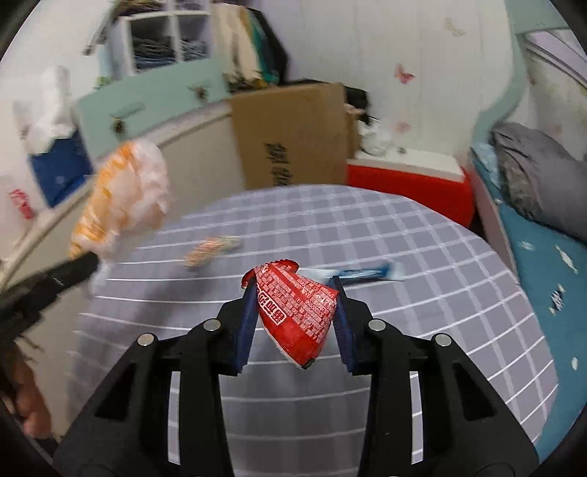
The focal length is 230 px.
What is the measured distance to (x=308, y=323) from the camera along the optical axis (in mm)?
92

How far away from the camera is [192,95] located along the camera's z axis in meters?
0.80

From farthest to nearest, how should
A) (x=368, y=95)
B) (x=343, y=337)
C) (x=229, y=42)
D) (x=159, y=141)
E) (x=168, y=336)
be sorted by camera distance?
(x=368, y=95) → (x=229, y=42) → (x=159, y=141) → (x=168, y=336) → (x=343, y=337)

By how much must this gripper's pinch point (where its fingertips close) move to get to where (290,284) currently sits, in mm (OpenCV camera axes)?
(-4, -8, -24)

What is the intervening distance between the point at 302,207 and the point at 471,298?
0.827 ft

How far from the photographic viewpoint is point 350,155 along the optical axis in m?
1.18

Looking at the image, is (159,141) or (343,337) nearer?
(343,337)

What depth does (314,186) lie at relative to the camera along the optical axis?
0.37 metres

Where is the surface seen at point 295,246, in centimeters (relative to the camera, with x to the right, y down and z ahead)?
(0.0, 2.5, 26.4)

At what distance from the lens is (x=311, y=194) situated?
35.2 centimetres

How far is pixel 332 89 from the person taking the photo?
80.5 cm

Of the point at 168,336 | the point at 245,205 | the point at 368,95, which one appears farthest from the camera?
the point at 368,95

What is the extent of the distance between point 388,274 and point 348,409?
0.441 ft

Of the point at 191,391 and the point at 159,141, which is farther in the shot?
the point at 159,141

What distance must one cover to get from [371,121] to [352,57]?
44.7 cm

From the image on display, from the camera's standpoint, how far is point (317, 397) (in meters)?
0.13

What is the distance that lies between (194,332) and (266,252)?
0.628 feet

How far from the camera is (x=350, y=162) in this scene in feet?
3.89

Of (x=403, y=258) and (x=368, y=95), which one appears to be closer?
(x=403, y=258)

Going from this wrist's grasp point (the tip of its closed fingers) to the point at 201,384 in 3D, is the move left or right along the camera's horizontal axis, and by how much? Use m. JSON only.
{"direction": "left", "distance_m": 0.028}

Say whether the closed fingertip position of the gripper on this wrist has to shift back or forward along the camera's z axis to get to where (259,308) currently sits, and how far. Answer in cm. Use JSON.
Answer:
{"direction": "back", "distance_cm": 2.6}

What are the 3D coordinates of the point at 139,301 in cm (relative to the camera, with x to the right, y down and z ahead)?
(-19.1, 9.3, 21.6)

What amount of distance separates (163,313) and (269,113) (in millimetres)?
844

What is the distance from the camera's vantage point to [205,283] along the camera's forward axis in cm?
23.4

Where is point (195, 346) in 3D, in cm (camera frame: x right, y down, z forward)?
(-3.5, 4.2, 6.5)

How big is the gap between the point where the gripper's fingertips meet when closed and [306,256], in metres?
0.12

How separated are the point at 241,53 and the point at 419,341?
1.24 meters
